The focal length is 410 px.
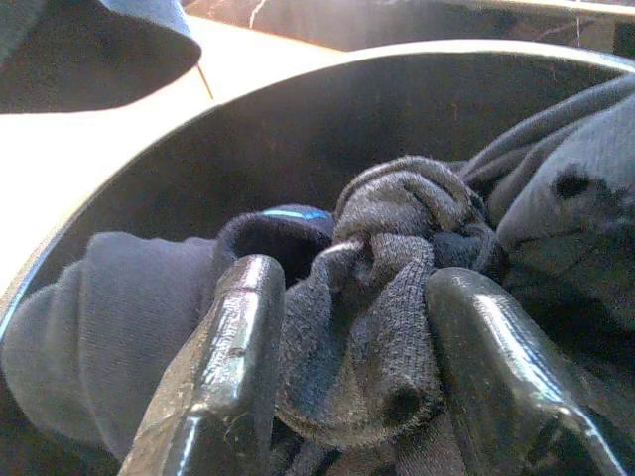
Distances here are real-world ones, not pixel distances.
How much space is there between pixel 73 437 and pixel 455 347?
0.112 metres

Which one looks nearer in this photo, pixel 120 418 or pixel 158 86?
pixel 120 418

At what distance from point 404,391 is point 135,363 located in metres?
0.072

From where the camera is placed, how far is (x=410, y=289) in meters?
0.095

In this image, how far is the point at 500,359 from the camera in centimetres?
6.3

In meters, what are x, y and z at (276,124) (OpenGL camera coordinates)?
(-0.026, 0.068, -0.244)

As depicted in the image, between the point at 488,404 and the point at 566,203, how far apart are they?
0.054 metres

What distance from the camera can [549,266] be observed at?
116 mm

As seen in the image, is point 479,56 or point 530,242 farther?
point 479,56

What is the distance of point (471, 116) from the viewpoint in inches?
9.08

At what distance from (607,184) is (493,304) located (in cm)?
3.7

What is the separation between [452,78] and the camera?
0.707ft

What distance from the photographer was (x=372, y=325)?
94mm

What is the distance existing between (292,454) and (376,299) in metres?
0.044

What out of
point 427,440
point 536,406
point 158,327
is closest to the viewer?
point 536,406

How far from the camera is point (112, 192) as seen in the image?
20.7 centimetres

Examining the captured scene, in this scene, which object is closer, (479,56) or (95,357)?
(95,357)

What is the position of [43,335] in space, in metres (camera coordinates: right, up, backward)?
(-0.089, -0.032, -0.129)

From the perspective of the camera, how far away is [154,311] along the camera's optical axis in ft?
0.374

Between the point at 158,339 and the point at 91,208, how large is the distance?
11.8cm

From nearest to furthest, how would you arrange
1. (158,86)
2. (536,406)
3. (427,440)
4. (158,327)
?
(536,406)
(427,440)
(158,327)
(158,86)

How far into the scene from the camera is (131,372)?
107 mm

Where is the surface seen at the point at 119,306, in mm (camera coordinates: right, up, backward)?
(-60, -21, -122)
